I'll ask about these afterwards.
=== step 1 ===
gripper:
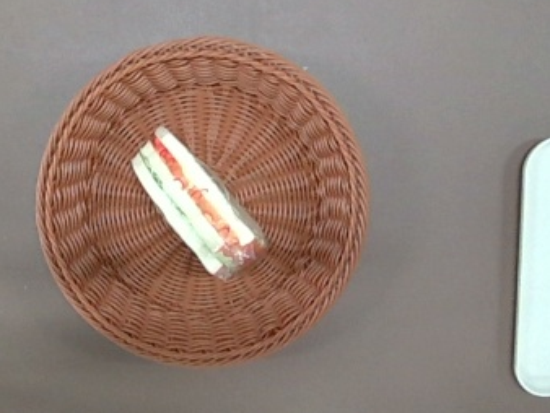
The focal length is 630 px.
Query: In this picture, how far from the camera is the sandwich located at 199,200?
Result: 50.9 cm
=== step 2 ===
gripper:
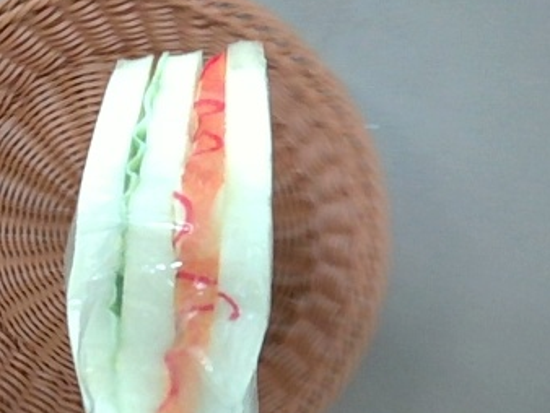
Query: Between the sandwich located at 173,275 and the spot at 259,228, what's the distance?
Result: 2.4 cm
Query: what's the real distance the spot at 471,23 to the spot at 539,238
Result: 13.5 cm
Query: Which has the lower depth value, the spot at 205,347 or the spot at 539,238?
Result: the spot at 205,347
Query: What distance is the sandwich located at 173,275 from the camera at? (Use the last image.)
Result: 14.0 cm
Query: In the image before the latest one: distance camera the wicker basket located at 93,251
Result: 58.2 cm
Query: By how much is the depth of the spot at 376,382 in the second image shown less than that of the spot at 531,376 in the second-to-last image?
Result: 26.5 cm
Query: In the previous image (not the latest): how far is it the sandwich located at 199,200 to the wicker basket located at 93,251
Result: 14.0 cm
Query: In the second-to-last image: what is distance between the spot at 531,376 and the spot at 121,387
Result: 42.3 cm
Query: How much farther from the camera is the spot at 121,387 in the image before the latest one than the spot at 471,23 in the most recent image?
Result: 23.8 cm
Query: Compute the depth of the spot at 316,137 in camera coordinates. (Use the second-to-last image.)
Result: 58.0 cm
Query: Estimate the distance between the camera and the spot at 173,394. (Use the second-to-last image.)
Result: 63.2 cm
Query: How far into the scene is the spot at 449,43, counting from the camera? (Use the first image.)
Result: 61.8 cm
